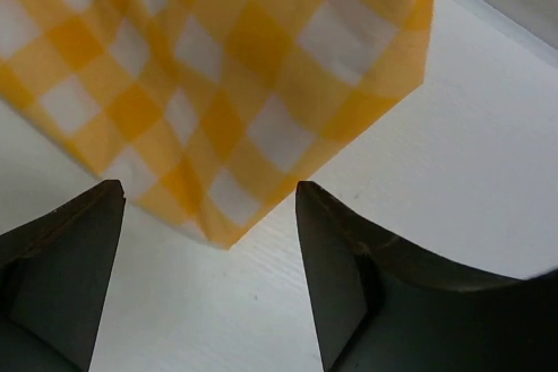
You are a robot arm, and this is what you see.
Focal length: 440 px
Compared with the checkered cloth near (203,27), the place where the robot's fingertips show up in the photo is lower.
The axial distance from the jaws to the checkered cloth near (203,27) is 0.073m.
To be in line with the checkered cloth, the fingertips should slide 0.006m to the left.
